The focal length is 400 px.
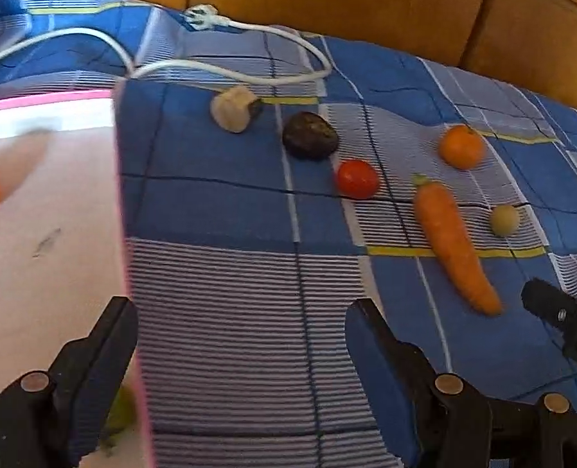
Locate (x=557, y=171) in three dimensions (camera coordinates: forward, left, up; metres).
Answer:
(0.360, -0.300, 0.060)

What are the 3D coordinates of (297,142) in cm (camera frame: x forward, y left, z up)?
(27.6, -0.7, 6.5)

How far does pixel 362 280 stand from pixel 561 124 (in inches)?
18.03

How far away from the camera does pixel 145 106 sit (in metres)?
0.276

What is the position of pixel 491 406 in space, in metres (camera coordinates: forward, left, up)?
(0.077, -0.048, -0.041)

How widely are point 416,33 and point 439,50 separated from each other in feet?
0.156

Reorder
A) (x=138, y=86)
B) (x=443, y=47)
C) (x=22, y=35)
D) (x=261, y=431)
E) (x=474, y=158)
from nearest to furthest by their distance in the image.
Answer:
1. (x=261, y=431)
2. (x=138, y=86)
3. (x=474, y=158)
4. (x=22, y=35)
5. (x=443, y=47)

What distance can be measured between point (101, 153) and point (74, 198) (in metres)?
0.042

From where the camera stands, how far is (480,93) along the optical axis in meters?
0.439

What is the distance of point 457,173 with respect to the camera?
1.045 ft

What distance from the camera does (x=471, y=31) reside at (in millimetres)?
464

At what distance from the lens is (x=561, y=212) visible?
31.5 centimetres

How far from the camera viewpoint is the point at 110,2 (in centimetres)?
36.0

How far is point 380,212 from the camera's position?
10.51 inches

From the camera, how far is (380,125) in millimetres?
326

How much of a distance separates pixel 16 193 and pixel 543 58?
0.709 metres

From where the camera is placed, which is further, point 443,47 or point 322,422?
point 443,47

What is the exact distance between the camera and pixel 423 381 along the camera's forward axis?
0.082m

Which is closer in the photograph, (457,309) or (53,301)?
(53,301)

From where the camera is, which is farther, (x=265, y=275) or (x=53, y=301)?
(x=265, y=275)

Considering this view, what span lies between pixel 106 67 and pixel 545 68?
64.5 centimetres

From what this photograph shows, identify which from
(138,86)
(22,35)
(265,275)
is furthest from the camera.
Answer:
(22,35)

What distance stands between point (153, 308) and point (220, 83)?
0.666ft
